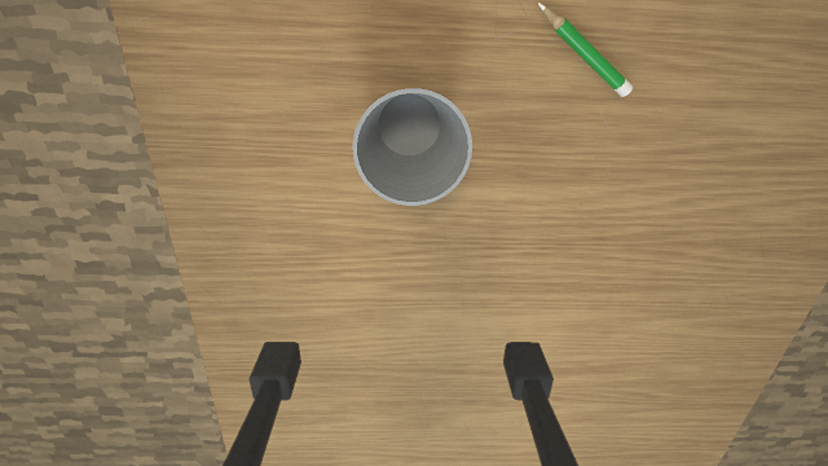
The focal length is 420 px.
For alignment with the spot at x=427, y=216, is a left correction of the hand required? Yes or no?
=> no
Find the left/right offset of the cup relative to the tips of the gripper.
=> 7 millimeters right, approximately.
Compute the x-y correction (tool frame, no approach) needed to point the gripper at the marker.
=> 148 millimeters right and 71 millimeters up, then it's aligned.
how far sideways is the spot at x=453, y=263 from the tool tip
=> Should be 50 millimeters right.
